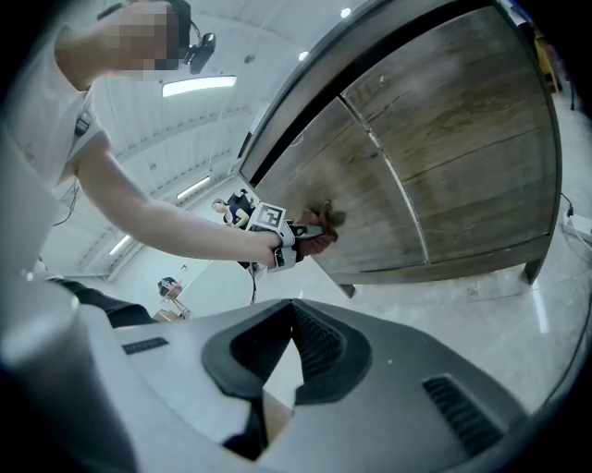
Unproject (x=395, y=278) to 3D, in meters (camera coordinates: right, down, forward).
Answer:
(0.337, 0.149, 0.390)

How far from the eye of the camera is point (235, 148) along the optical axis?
12.727 ft

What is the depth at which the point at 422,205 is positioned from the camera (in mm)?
225

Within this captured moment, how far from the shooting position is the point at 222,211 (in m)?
1.93

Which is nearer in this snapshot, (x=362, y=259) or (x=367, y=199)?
(x=367, y=199)

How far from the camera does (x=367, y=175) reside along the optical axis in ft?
0.84

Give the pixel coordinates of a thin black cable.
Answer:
(252,283)

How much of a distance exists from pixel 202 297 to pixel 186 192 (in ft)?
12.01

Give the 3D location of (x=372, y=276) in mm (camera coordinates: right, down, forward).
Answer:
(279, 153, 445)

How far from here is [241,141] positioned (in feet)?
12.27

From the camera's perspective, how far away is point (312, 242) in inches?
14.49

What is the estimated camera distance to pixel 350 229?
373mm

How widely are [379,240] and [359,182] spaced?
0.562 ft

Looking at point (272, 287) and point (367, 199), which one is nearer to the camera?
point (367, 199)

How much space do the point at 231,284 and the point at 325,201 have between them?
145.7cm

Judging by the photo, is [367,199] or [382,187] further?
[367,199]

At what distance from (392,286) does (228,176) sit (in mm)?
5789

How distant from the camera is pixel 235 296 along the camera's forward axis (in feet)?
4.64
